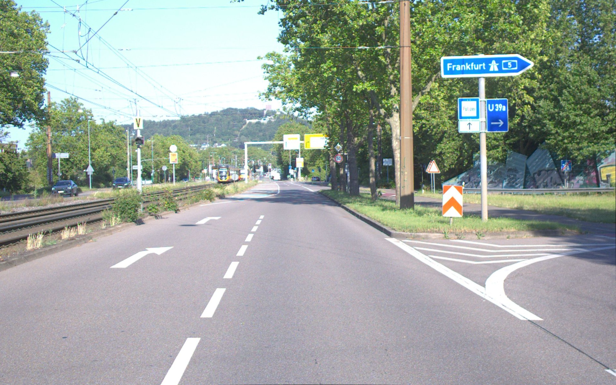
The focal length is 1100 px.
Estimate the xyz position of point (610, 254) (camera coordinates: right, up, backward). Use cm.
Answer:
(627, -134, -2263)

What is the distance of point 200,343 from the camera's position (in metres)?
10.1

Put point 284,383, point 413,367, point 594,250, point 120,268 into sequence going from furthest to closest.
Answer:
point 594,250
point 120,268
point 413,367
point 284,383

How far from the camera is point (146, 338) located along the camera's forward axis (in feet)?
34.3

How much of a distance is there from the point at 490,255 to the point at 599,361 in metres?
12.1

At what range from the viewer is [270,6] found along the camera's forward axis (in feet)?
158

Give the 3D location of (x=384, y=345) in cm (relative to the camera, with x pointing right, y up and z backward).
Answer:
(72, -143, -1010)

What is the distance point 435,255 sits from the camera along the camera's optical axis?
21.6 m

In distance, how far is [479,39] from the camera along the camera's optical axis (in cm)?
4085

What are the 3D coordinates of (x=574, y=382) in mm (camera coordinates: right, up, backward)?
(2052, -1477, -8413)

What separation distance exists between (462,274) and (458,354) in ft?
25.9

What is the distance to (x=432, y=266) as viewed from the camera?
18.8m

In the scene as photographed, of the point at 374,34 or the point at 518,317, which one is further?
the point at 374,34

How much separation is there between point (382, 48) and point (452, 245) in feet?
82.0

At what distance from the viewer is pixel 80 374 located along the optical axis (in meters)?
8.60

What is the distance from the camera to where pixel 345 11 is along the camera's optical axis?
42107 mm

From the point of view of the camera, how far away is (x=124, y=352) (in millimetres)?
9600

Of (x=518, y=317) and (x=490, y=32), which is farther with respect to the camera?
(x=490, y=32)

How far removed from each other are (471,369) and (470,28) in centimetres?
3355

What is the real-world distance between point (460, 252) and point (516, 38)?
20.5 meters

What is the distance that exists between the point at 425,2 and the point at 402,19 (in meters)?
5.43

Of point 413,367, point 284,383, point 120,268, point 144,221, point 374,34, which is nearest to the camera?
point 284,383
